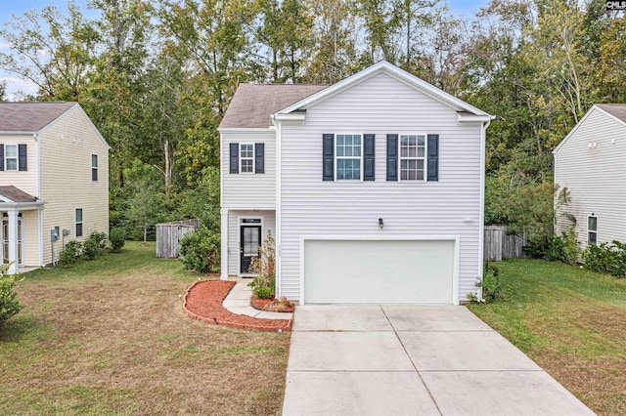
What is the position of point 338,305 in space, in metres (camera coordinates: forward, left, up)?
(11.02, -0.71, -2.66)

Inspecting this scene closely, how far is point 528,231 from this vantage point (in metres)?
18.7

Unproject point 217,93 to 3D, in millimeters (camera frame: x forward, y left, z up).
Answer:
(28516, 6757, 8142)

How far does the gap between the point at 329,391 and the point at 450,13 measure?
2932 cm

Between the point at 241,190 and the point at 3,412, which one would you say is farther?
the point at 241,190

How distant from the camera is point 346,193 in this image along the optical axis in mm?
10945

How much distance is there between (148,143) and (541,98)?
26860mm

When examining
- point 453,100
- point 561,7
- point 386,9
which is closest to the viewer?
point 453,100

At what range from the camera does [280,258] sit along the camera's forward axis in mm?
10953

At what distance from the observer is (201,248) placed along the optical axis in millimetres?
14570

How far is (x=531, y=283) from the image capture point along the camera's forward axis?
13.4 meters

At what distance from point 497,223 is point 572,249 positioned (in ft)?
11.2

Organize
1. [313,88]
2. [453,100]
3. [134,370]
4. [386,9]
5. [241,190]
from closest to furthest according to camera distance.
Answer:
[134,370], [453,100], [241,190], [313,88], [386,9]

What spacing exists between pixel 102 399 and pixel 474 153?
32.7 feet

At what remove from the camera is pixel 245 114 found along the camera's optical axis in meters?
14.2

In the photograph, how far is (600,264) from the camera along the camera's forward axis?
1522 centimetres

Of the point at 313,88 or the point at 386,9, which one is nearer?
the point at 313,88

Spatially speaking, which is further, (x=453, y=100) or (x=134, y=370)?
(x=453, y=100)

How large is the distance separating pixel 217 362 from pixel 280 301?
3632mm

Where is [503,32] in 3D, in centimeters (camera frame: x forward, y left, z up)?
(2791, -1319, 1217)

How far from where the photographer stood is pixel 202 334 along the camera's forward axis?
8.55 m

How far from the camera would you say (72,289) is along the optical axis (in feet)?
40.7

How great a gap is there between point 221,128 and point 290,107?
3.38 metres
